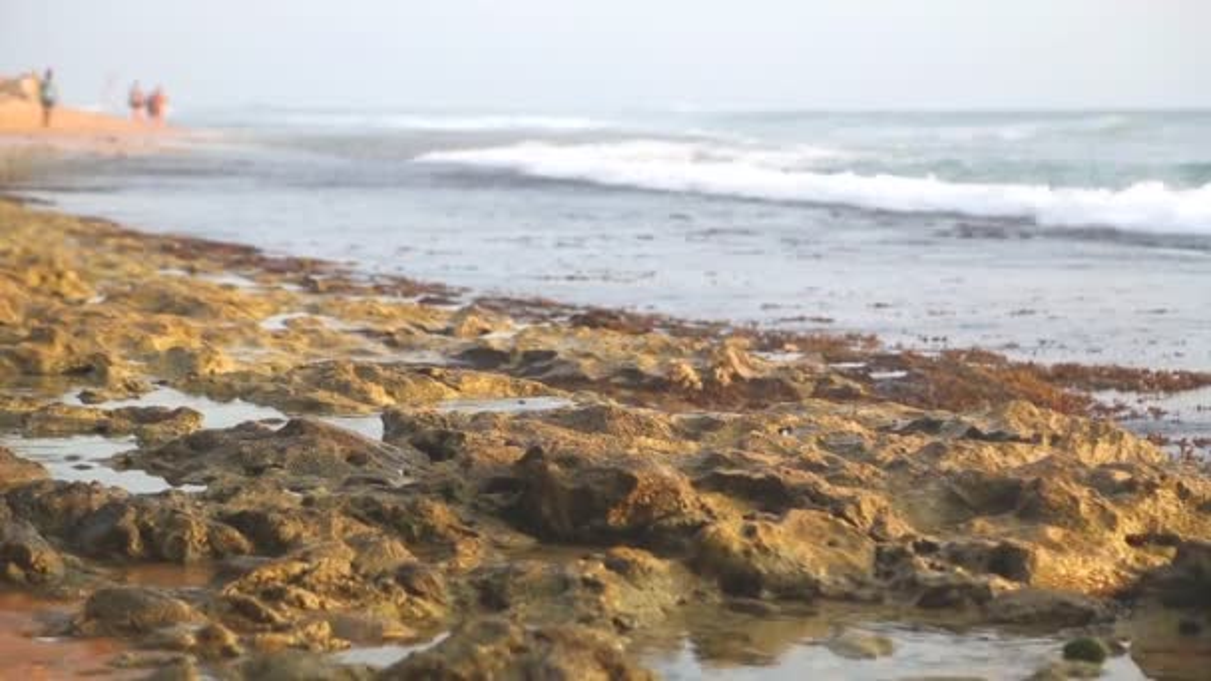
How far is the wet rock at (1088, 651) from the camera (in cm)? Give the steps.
Endpoints: (1062, 647), (1110, 653)
Physical span: about 15.5 cm
Apparent span = sqrt((1110 - 1062)^2 + (653 - 647)^2) = 48 px
Focal length: about 1790 px
Depth = focal length * physical span / apparent span = 1790 * 15.5 / 48 = 578.0 cm
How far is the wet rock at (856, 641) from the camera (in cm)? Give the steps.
Endpoints: (825, 643), (893, 643)
Physical span: about 22.6 cm
Apparent span = 893 - 825 = 68 px
Depth = focal length * physical span / apparent span = 1790 * 22.6 / 68 = 594.9 cm
